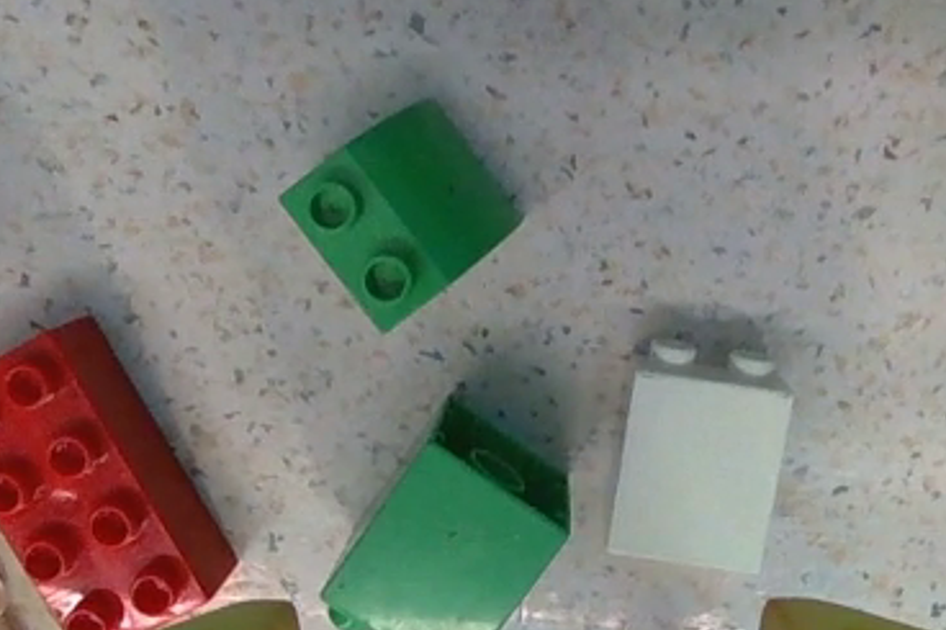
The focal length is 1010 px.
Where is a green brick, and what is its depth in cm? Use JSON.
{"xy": [451, 538], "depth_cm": 18.6}
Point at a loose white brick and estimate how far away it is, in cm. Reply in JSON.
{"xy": [700, 453], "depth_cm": 19.8}
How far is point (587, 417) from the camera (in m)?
0.214
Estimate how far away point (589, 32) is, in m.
0.203
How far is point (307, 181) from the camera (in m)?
0.181
